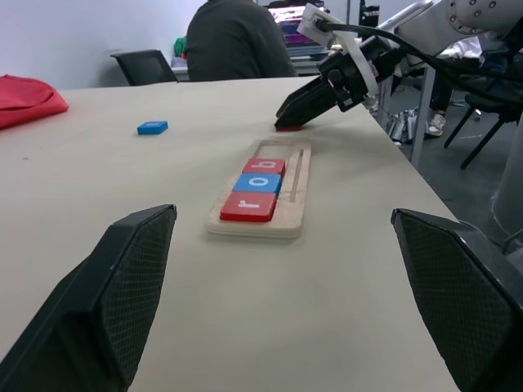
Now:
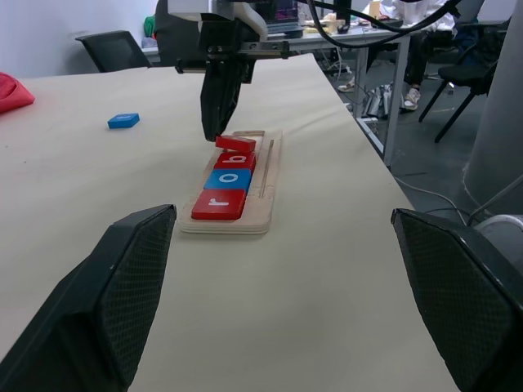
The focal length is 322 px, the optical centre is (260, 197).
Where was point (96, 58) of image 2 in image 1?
[127, 73]
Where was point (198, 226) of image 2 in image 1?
[226, 227]
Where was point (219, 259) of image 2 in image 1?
[248, 262]
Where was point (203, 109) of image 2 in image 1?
moved
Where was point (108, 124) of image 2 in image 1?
[137, 130]
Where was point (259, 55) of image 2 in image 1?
moved
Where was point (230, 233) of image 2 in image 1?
[259, 236]
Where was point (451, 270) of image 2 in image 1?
on the gripper
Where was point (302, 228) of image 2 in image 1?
[336, 235]
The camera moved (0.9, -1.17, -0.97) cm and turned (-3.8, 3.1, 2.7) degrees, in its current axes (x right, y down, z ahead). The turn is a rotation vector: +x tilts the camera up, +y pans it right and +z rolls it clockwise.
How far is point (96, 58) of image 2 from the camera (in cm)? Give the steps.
In image 1: (127, 73)
Lens distortion: small
Corrected for the turn = (127, 73) rotated by (3.8, -3.1, -2.7) degrees = (95, 52)
Disparity in y = 52 - 58 = -6 px, too small to triangulate
Estimated depth ≈ 96.5 cm
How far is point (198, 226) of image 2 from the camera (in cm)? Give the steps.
In image 1: (226, 227)
Lens distortion: small
Corrected for the turn = (226, 227) rotated by (3.8, -3.1, -2.7) degrees = (209, 208)
Disparity in y = 208 - 226 = -18 px
Pixels from centre = 208 - 197 = 11 px
Depth = (focal length × move down - pixels from centre × move ahead) / disparity = (322 × (-1.17) - 11 × (-0.97)) / (-18) = (-376.74 - (-10.67)) / (-18) = -366.07 / (-18) = 20.3 cm
